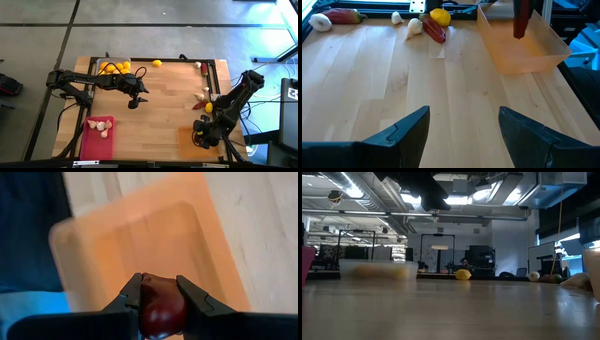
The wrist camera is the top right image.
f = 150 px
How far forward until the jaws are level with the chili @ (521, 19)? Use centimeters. Roughly 28.2 centimeters.
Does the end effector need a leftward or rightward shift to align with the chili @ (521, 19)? Right, no doubt.
